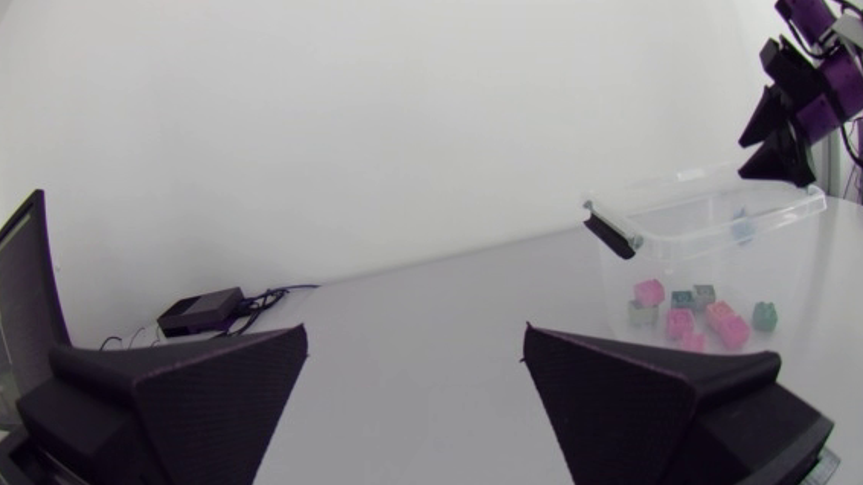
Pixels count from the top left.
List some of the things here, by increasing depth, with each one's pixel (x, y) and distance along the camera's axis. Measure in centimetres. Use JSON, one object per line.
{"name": "green block", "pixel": [705, 295], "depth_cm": 22.4}
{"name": "green block", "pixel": [679, 299], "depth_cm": 24.5}
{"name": "pink block", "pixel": [679, 322], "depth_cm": 25.9}
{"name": "pink block", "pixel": [647, 293], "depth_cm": 27.9}
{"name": "green block", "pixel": [639, 314], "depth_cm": 30.6}

